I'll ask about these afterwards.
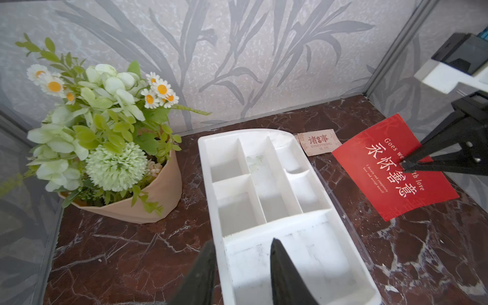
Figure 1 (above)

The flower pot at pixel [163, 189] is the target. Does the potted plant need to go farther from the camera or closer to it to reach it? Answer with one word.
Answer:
farther
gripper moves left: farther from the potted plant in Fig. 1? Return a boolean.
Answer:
false
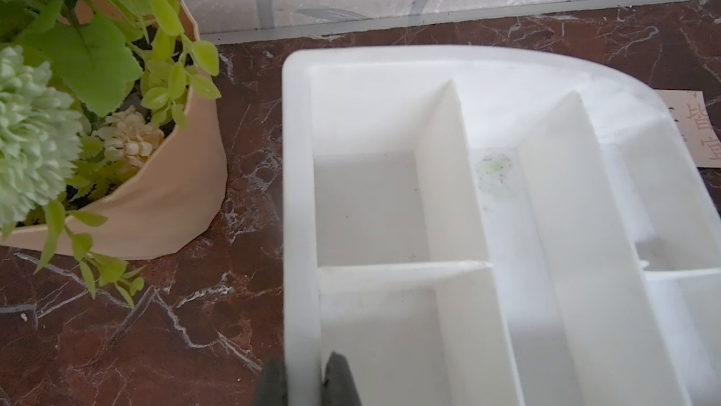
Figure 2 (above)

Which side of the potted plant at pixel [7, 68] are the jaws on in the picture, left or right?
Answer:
right
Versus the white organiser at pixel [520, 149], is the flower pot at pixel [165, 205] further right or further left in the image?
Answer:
left
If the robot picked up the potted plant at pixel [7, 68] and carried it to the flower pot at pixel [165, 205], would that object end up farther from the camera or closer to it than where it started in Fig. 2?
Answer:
farther
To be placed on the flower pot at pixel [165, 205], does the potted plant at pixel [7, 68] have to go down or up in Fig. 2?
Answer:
down
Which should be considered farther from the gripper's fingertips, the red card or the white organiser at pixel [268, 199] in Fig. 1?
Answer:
the red card
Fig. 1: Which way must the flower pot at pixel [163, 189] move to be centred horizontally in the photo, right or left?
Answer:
right
